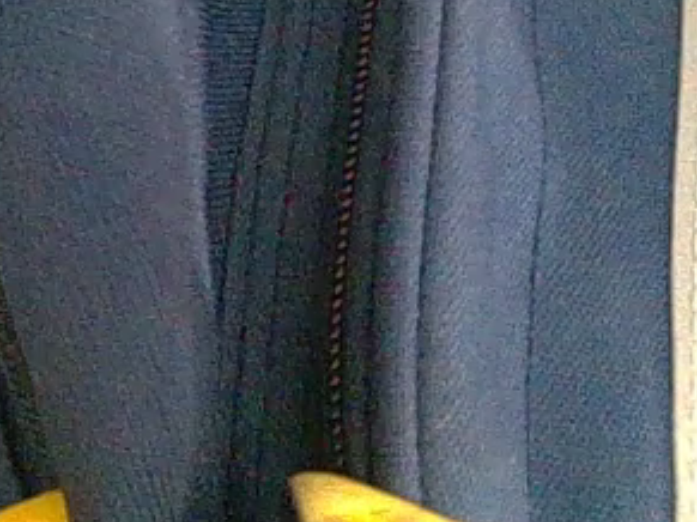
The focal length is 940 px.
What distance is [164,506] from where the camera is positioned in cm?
7.8

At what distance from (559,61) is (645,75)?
18 millimetres

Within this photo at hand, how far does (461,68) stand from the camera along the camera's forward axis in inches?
4.54

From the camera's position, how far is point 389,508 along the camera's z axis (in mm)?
86

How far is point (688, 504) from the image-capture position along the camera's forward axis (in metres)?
0.145

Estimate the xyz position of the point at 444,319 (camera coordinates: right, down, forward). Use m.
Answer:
(0.011, 0.007, 0.112)

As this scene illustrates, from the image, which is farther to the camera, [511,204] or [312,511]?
[511,204]

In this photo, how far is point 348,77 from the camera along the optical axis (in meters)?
0.114

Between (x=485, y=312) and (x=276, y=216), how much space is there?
0.097 feet

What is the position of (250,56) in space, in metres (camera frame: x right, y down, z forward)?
(-0.012, -0.026, 0.117)

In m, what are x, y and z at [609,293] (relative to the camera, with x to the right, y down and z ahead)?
(0.037, 0.004, 0.142)

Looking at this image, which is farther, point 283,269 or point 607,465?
point 607,465

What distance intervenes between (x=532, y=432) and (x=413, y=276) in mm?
34

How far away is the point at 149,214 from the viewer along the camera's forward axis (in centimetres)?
7.7

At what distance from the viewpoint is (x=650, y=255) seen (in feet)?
0.487

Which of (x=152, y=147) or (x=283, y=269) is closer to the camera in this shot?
(x=152, y=147)

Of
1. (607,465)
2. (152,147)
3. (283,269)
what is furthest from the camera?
(607,465)

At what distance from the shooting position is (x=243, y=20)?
11.8cm

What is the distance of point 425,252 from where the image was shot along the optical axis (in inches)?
4.37

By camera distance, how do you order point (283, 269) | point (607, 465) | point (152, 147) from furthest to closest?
point (607, 465) → point (283, 269) → point (152, 147)
